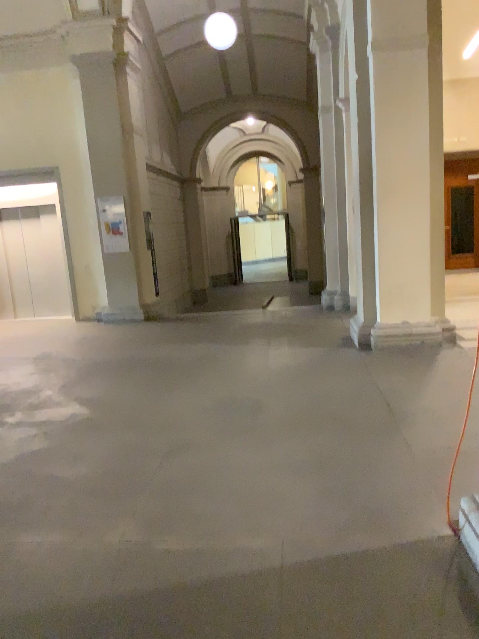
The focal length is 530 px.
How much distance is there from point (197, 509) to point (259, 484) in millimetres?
410

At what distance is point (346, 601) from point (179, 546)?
32.6 inches

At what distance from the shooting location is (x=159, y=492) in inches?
119

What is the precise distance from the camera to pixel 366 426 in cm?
373

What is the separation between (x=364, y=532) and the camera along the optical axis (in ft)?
8.22

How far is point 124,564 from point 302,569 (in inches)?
31.4

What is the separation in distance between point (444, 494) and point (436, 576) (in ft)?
1.50

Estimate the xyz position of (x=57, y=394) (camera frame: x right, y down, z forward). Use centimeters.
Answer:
(-170, 77, 497)

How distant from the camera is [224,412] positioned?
14.0ft

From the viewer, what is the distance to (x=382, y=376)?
190 inches

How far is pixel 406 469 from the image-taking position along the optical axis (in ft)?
10.1

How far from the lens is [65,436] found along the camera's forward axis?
13.0ft

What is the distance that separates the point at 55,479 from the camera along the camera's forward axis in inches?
129

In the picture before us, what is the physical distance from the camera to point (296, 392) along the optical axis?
4625 millimetres

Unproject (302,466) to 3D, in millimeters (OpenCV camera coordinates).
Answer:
(385, 935, 3211)

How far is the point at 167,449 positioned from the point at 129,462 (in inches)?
10.9

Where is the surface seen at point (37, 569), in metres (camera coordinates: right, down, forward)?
(-0.91, 1.17, 2.41)
